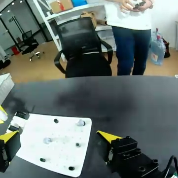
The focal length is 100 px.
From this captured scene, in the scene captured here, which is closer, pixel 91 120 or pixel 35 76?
pixel 91 120

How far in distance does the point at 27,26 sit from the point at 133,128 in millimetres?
4328

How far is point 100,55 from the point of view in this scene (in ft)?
3.885

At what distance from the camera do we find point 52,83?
0.433 meters

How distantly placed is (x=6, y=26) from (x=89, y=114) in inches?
186.55

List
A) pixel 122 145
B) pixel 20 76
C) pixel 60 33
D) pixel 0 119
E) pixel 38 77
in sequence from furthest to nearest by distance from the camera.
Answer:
pixel 20 76 → pixel 38 77 → pixel 60 33 → pixel 0 119 → pixel 122 145

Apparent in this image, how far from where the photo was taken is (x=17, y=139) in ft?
0.248

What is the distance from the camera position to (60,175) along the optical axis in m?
0.178

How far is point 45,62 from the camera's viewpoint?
234.5 centimetres

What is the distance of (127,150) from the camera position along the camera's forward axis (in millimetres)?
68

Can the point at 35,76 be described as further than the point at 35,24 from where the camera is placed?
No

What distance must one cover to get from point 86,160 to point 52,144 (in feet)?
0.330

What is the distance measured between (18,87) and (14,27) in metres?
4.157

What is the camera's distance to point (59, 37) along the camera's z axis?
1097 millimetres

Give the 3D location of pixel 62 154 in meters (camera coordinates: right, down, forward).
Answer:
(-0.057, 0.159, 0.214)

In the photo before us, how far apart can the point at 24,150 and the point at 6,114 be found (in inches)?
4.83

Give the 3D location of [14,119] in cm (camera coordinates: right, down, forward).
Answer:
(-28.1, 11.5, 31.2)

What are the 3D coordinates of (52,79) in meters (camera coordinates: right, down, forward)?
(-0.642, -0.182, 1.776)

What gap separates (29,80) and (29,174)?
6.858 feet

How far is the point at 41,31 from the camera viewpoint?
10.308ft

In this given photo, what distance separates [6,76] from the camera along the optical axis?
441 mm

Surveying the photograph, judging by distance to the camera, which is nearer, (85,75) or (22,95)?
(22,95)

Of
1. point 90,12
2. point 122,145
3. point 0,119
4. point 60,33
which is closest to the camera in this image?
point 122,145
